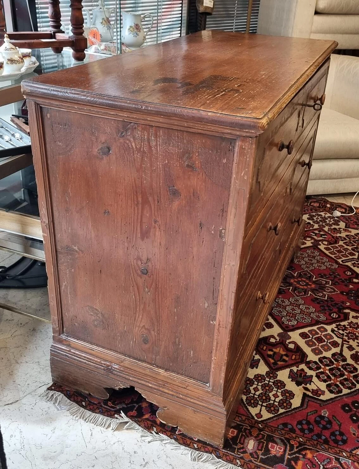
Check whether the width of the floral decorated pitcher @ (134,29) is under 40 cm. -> yes
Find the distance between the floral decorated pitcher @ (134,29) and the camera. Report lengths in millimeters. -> 3553 mm
